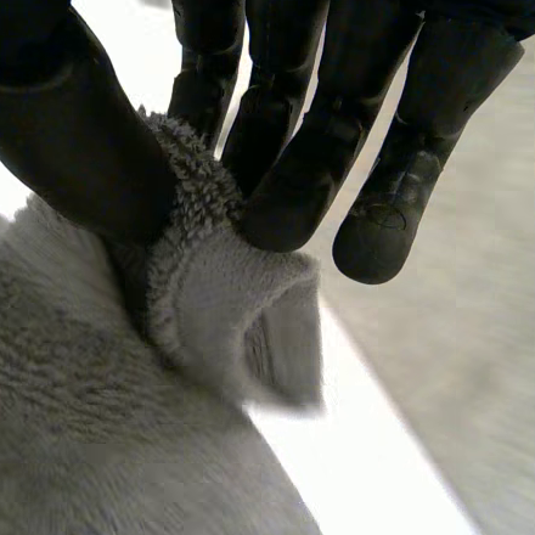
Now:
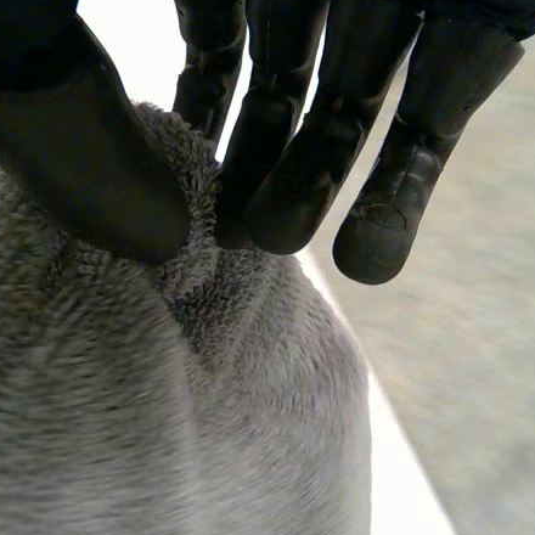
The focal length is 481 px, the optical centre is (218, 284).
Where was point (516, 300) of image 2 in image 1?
[462, 229]
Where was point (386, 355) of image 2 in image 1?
[347, 299]
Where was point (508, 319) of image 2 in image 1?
[457, 247]
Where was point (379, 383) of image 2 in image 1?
[344, 327]
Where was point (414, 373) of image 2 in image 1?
[375, 312]
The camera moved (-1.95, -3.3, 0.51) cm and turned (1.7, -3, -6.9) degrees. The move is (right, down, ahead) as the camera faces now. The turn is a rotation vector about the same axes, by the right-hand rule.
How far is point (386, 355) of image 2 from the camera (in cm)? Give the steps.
Same point in image 1: (347, 299)
Lens distortion: small
Without the rotation = (347, 299) rotated by (-1.7, 3, 6.9) degrees = (371, 331)
Disparity in y = 331 - 355 = -24 px
Pixels from centre = 331 - 284 = 47 px
Depth = (focal length · move down - pixels from centre · move ahead) / disparity = (481 · (-3.3) - 47 · 0.51) / (-24) = (-1587.3 - 23.97) / (-24) = -1611.27 / (-24) = 67.1 cm
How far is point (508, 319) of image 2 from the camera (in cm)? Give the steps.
Same point in image 1: (457, 247)
Lens distortion: small
Without the rotation = (457, 247) rotated by (-1.7, 3, 6.9) degrees = (491, 292)
Disparity in y = 292 - 319 = -27 px
Pixels from centre = 292 - 284 = 8 px
Depth = (focal length · move down - pixels from centre · move ahead) / disparity = (481 · (-3.3) - 8 · 0.51) / (-27) = (-1587.3 - 4.08) / (-27) = -1591.38 / (-27) = 58.9 cm
